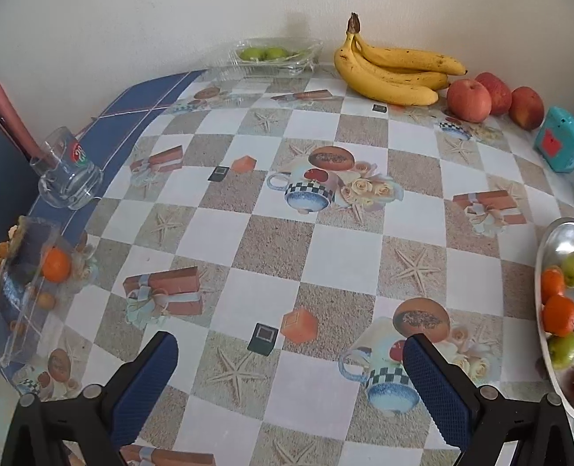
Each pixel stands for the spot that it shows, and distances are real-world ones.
How far is the point at (459,400) to the point at (417,57)? roughly 44.8 centimetres
Guess how far the point at (343,344) is from the lens. roughly 19.5 centimetres
What depth would a depth sensor at the camera report for the point at (302,247)? roughly 24.6 centimetres
What's the camera's distance to the point at (406,91)? roughly 32.4 centimetres
In this picture, how far from the camera is the point at (459,400)? roughly 5.9 centimetres
Say whether the point at (411,422) is located less than 28 centimetres from the camera that shot this. yes
What is the distance between the camera and the point at (417,57)? roughly 32.4 centimetres
